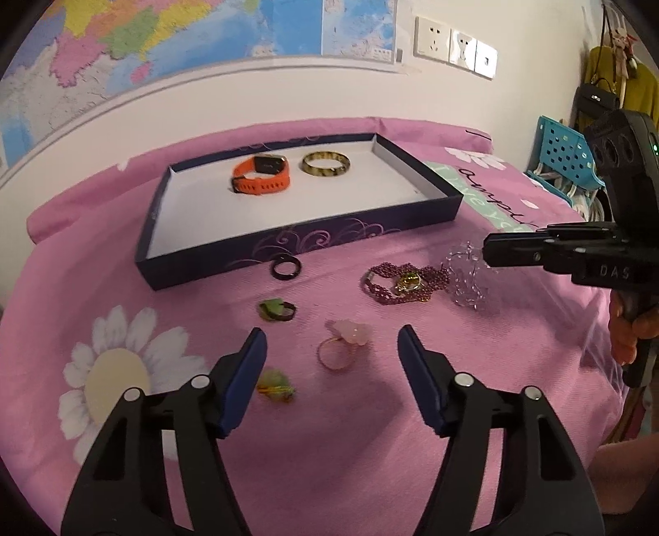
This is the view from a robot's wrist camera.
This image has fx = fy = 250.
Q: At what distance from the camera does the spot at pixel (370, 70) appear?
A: roughly 332 mm
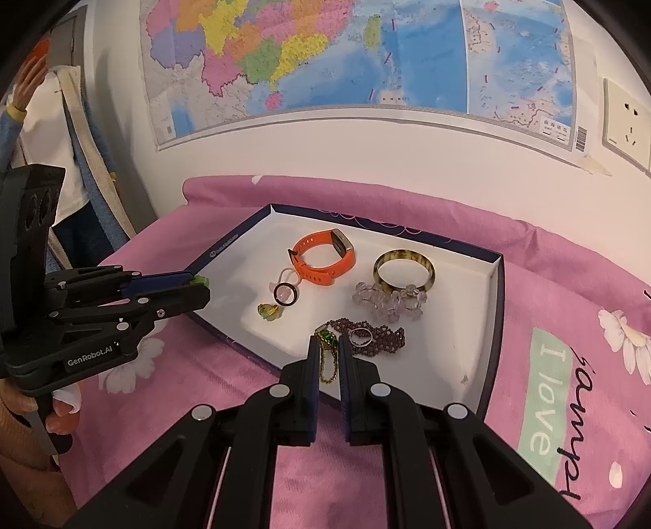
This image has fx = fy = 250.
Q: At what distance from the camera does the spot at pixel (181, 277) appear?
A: roughly 162 mm
